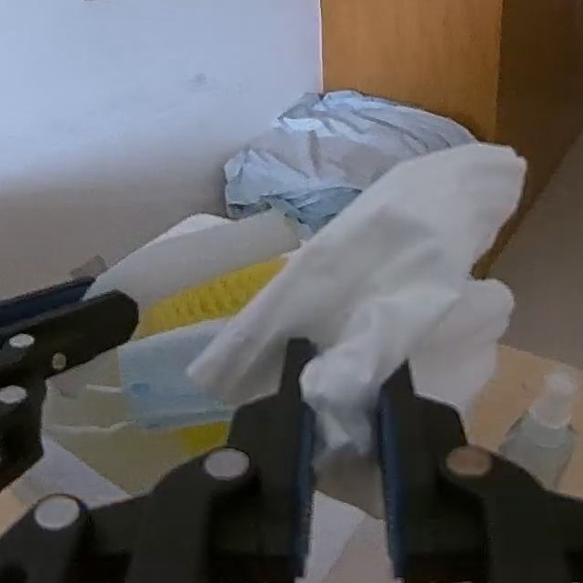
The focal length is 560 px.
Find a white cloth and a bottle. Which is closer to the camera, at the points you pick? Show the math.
White cloth: at (380, 289), depth ≈ 11.7 cm
Bottle: at (542, 441), depth ≈ 24.1 cm
Comparison: 11.7 < 24.1
Answer: white cloth
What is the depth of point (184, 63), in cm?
126.2
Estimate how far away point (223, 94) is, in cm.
140.2
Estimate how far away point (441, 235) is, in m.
0.123
